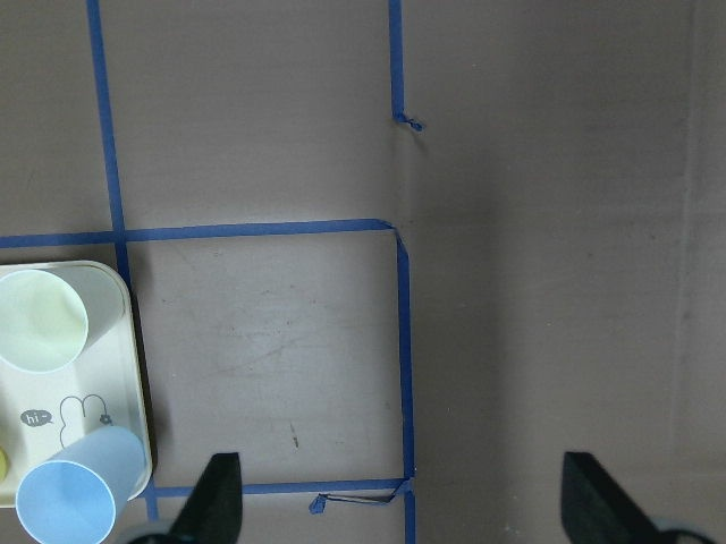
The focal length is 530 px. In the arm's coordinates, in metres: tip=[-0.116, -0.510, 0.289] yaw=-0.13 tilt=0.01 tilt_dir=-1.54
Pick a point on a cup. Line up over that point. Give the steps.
Cup: at (72, 499)
Going straight down, the gripper lands at: (382, 300)
Error right in the picture ≈ -0.266 m
Error up in the picture ≈ -0.160 m
Picture right, in the arm's axes = (cos(yaw), sin(yaw)) = (cos(-0.13), sin(-0.13)) = (0.992, -0.130)
Picture up, in the arm's axes = (-sin(yaw), cos(yaw)) = (0.130, 0.992)
Move = error right · picture right + error up · picture up = -0.266 · (0.992, -0.130) + (-0.160) · (0.130, 0.992) = (-0.285, -0.124) m
Goal = tip + move = (-0.116, -0.510) + (-0.285, -0.124) = (-0.401, -0.634) m
Length of the move = √((-0.285)² + (-0.124)²) = 0.311 m
Lined up already (within 0.02 m)? 0.311 ≥ 0.02, so no
